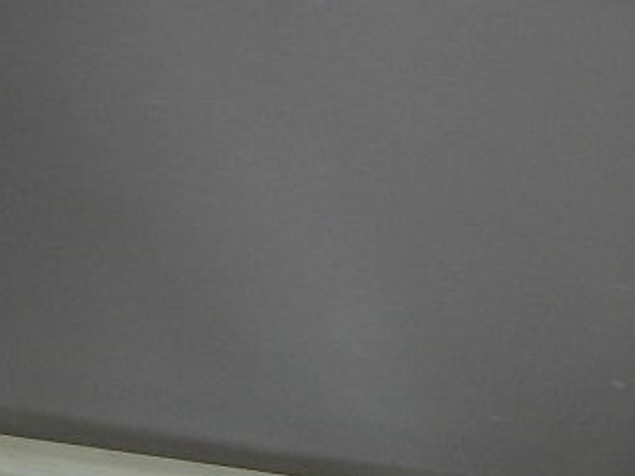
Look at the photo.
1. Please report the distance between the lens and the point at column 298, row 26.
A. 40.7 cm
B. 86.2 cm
A.
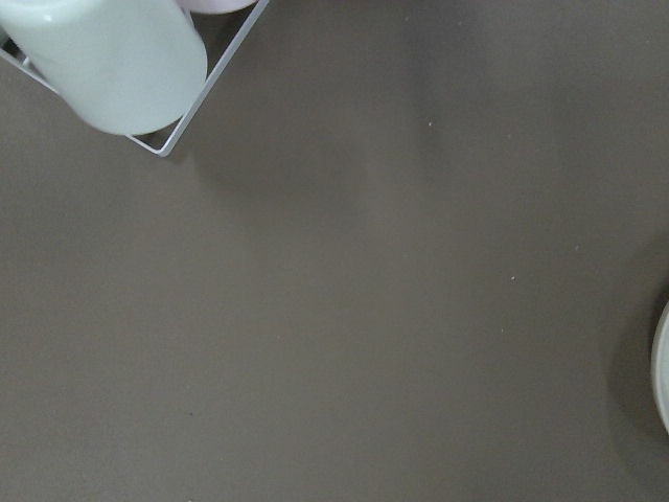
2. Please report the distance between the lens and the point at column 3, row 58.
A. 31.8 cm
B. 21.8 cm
A.
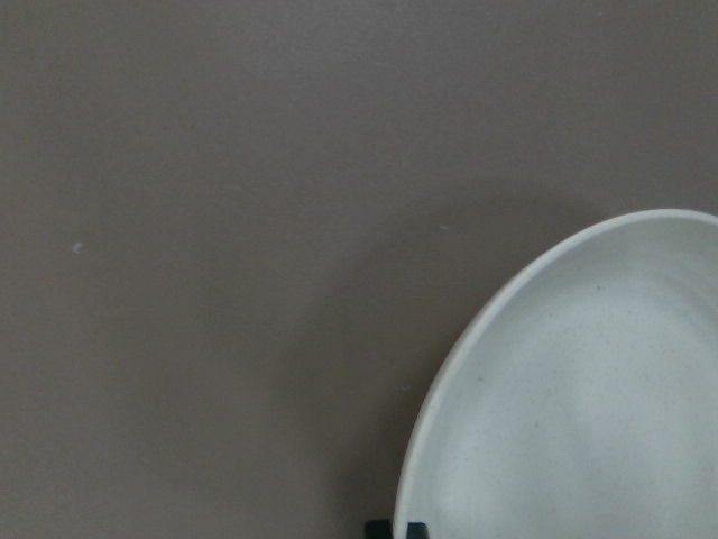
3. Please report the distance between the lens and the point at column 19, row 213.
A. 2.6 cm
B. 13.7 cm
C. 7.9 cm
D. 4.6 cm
B.
